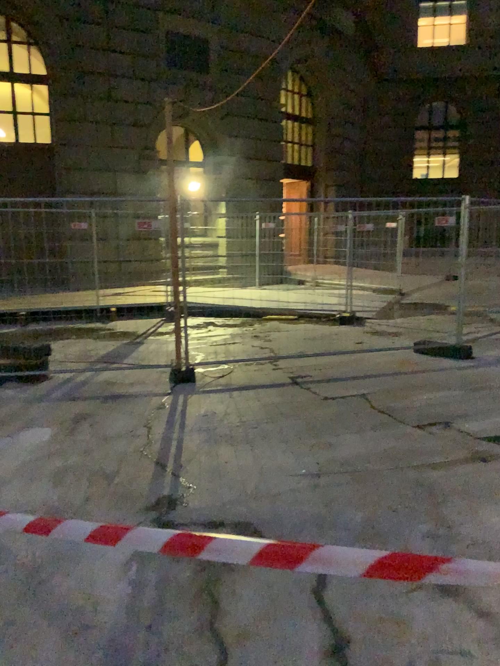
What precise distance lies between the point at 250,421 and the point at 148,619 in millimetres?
2548

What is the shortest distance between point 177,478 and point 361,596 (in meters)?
1.54

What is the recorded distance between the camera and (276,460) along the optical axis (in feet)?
12.7

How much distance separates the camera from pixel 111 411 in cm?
497

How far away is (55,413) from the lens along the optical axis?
490 centimetres

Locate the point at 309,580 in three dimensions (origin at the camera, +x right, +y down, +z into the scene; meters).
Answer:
(0.27, 1.15, 2.49)

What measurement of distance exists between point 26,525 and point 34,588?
1457mm

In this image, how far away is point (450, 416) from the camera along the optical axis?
4.77m

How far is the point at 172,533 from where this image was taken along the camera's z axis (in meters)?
1.07

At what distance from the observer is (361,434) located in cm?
439

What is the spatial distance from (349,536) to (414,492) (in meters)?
0.66

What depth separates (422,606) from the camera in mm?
2277

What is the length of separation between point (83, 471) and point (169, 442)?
0.72 metres

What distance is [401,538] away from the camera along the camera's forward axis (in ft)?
9.34

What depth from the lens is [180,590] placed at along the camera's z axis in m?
2.40

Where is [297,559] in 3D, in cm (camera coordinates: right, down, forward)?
(8, 38, 90)

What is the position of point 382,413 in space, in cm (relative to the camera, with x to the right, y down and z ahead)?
(120, 79, 495)
